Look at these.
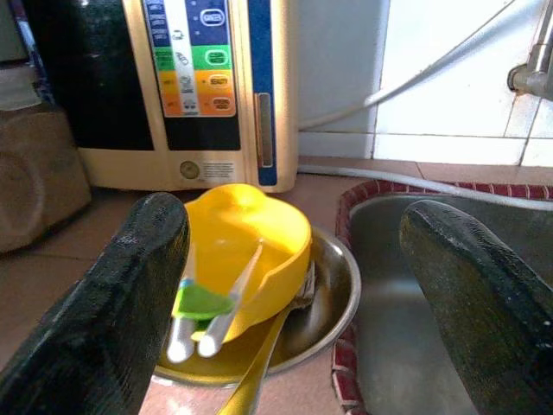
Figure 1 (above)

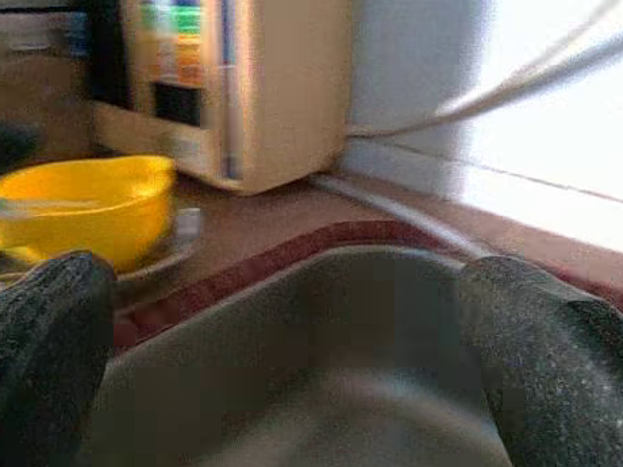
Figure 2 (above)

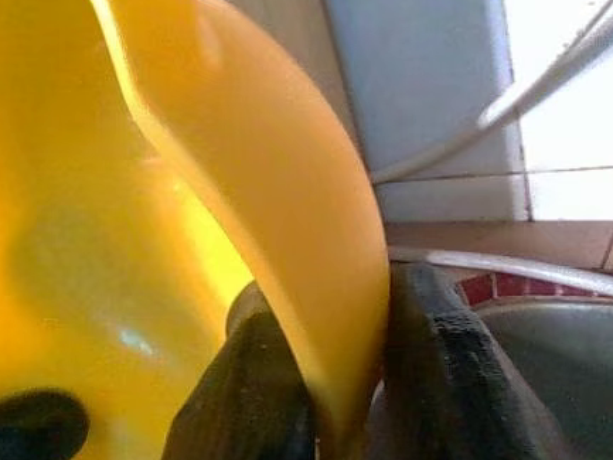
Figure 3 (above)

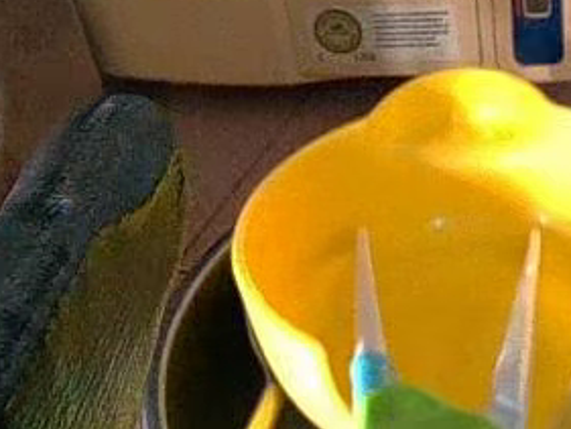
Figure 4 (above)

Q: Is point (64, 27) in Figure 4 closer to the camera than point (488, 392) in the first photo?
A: no
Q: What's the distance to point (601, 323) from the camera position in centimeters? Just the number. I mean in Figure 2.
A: 7.3
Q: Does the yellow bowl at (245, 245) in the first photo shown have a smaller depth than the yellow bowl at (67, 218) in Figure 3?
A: no
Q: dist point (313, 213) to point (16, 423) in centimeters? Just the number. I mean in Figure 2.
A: 40.6
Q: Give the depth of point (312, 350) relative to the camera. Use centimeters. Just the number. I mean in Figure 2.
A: 44.7
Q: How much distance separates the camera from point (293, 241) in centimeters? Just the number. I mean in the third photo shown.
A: 6.2
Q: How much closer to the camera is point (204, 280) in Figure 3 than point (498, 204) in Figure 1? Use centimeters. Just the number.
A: 25.4
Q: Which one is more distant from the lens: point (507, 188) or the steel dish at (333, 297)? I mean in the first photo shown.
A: point (507, 188)
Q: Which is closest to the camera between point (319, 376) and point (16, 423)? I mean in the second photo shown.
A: point (16, 423)
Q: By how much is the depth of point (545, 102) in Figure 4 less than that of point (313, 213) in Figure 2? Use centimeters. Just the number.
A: 23.2
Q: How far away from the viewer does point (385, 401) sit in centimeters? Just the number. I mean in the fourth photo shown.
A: 14.1
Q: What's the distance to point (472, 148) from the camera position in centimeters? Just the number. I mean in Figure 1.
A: 46.3
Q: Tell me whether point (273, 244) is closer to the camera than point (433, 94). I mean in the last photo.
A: yes
